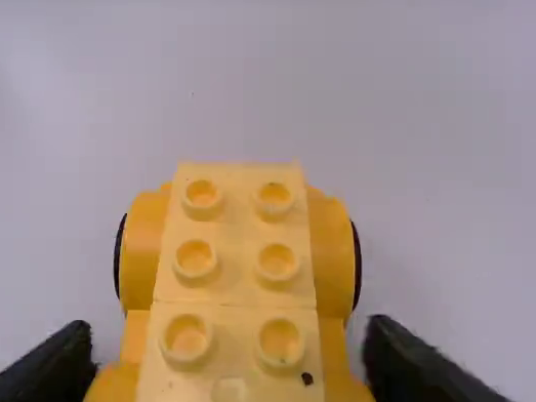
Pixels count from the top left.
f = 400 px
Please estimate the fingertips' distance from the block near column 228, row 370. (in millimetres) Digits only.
29
